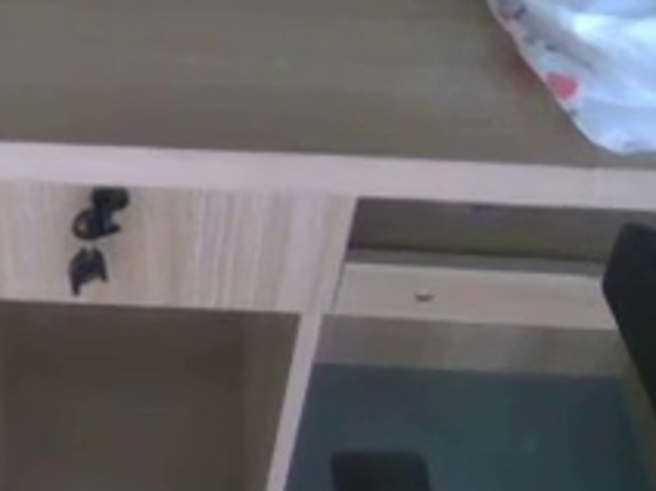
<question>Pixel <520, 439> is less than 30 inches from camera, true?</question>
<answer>No.</answer>
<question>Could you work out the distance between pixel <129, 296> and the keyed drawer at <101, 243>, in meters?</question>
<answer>0.049 meters.</answer>
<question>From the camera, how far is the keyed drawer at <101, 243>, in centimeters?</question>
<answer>59.3 centimeters.</answer>
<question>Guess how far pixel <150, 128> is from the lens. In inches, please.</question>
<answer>21.7 inches.</answer>
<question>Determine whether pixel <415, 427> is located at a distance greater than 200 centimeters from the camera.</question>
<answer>No.</answer>
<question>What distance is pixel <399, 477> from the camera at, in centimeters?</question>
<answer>117.2 centimeters.</answer>
